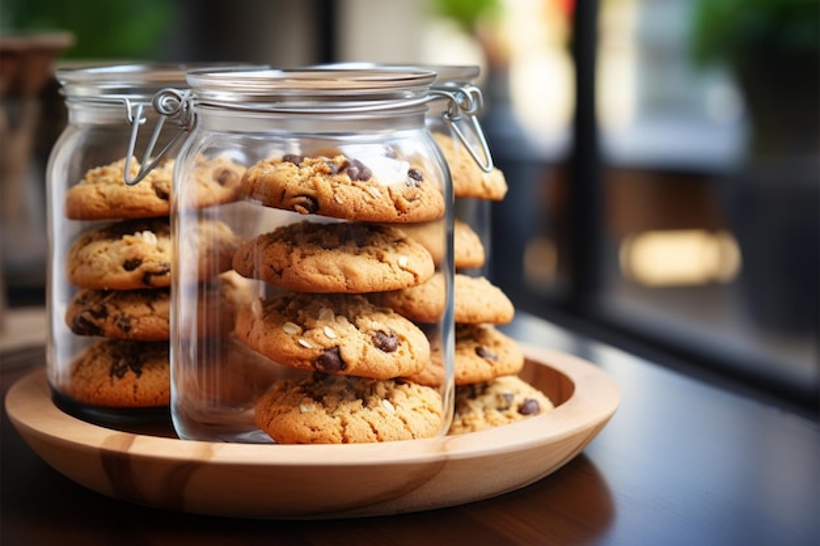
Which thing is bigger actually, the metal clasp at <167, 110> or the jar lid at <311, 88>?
jar lid

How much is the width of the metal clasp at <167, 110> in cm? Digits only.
2.5

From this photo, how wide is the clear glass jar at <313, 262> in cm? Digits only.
11.2

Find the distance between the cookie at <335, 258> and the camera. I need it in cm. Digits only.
68.0

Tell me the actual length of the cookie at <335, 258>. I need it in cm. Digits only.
8.0

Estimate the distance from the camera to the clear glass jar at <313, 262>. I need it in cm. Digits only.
67.7

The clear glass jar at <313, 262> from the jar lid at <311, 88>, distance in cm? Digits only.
6.9

